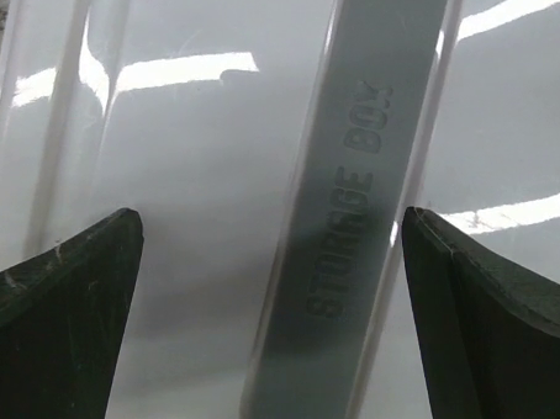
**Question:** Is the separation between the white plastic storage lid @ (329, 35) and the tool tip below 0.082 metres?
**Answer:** Yes.

